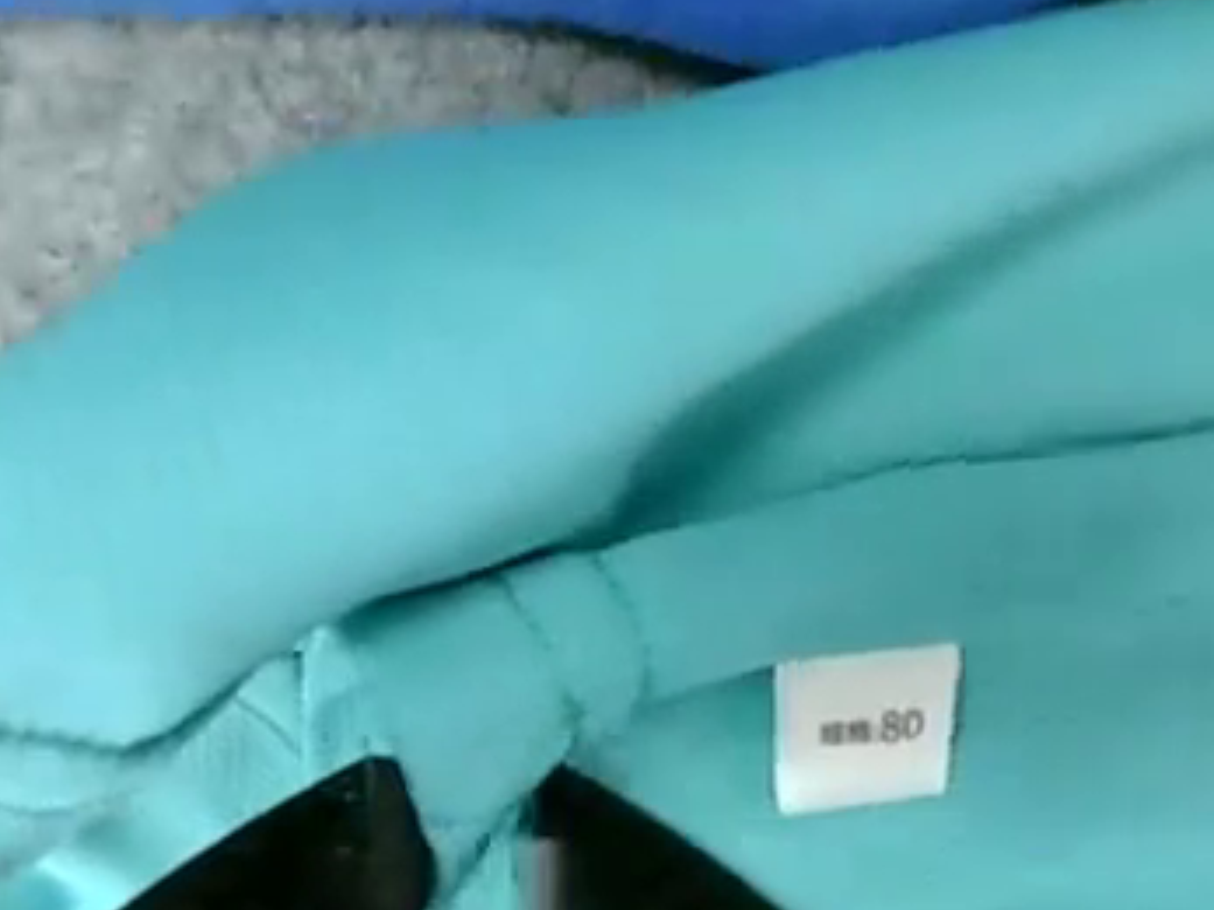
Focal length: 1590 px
[request] Getting the small white tag to the teal shirt at pixel (1159, 355) means moving it which way on screen, right or left?
[reply] right
[request] Which way does the small white tag have to go in the picture to reach the teal shirt at pixel (1159, 355)? Up or down?
[reply] up
[request] Is the small white tag narrower than a width of 0.03 meters?
[reply] yes
